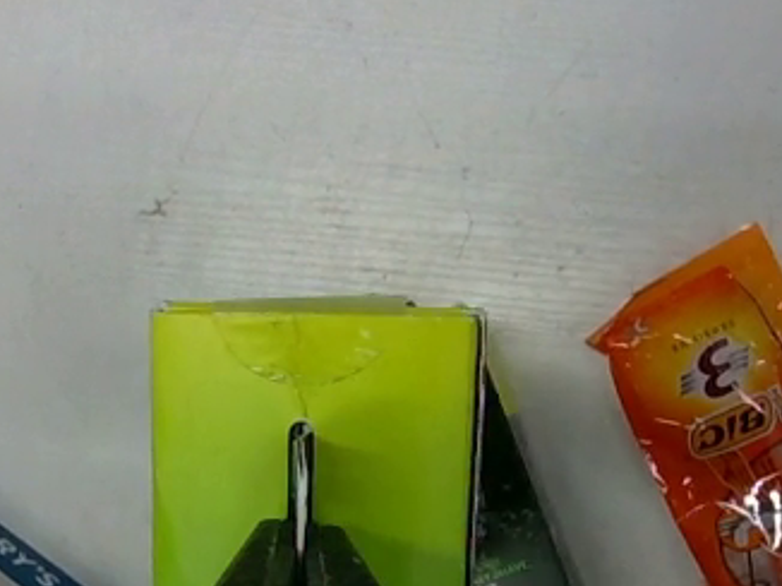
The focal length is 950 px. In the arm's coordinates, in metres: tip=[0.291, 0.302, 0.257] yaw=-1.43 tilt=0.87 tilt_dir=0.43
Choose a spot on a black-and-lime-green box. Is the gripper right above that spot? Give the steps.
Black-and-lime-green box: at (380, 440)
Going straight down, the gripper lands at: (489, 428)
Gap right in the image: about 0.015 m, ignoring height (the point only appears left of the landing spot because of the viewpoint)
Gap up in the image: about 0.014 m
Image right, in the arm's axes = (cos(yaw), sin(yaw)) = (cos(-1.43), sin(-1.43)) = (0.140, -0.990)
Image up, in the arm's axes = (-sin(yaw), cos(yaw)) = (0.990, 0.140)
Move = gap right * image right + gap up * image up = 0.015 * (0.140, -0.990) + 0.014 * (0.990, 0.140) = (0.016, -0.013) m
Target = tip + move = (0.291, 0.302) + (0.016, -0.013) = (0.307, 0.289) m
Length of the move = sqrt(0.016^2 + (-0.013)^2) = 0.021 m
Lined up (within 0.02 m)? 0.021 >= 0.02, so no
